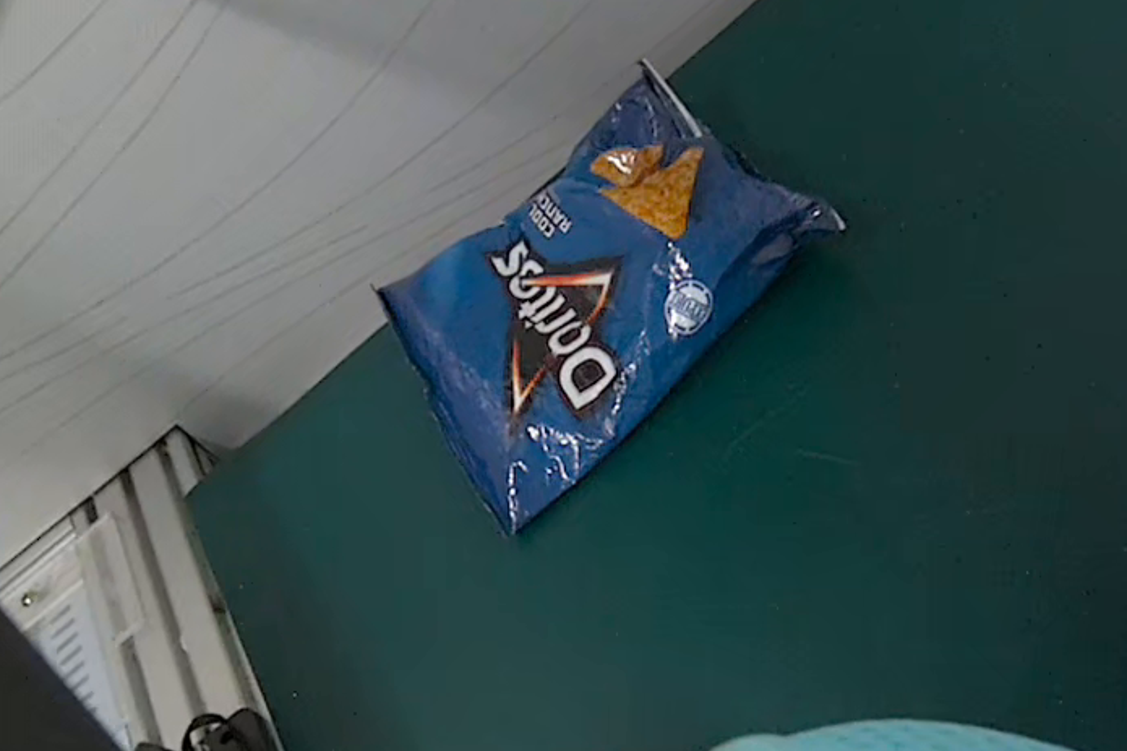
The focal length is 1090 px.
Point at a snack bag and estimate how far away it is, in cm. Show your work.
Pixel: (557, 317)
Opposite edges: (439, 419), (741, 162)
Span in pixels = sqrt((741 - 439)^2 + (419 - 162)^2) = 397 px
True span: about 19.9 cm
Depth = focal length * true span / span in pixels = 1090 * 19.9 / 397 = 54.6 cm
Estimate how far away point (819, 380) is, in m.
0.544
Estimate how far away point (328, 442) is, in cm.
66.0
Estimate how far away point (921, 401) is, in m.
0.517
